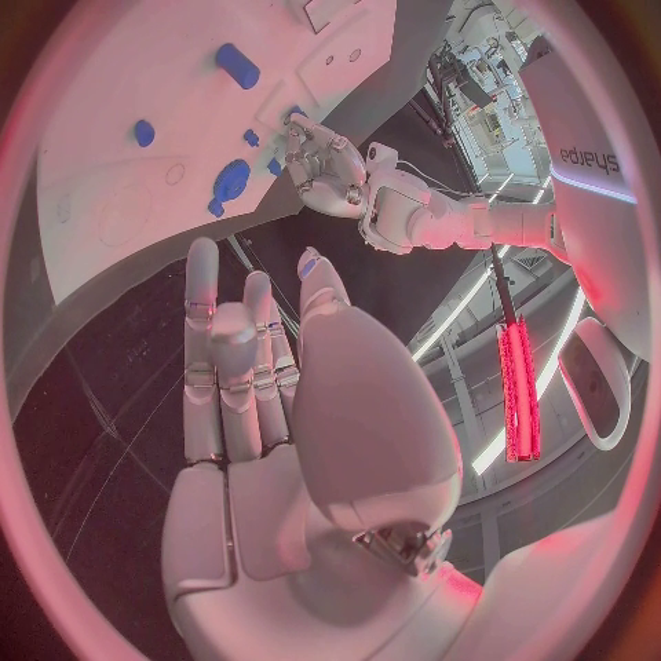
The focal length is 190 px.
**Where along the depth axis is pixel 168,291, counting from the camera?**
616 mm

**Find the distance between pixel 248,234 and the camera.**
941 mm

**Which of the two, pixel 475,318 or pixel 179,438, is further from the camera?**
Pixel 475,318

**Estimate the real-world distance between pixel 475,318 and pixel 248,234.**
3235 mm

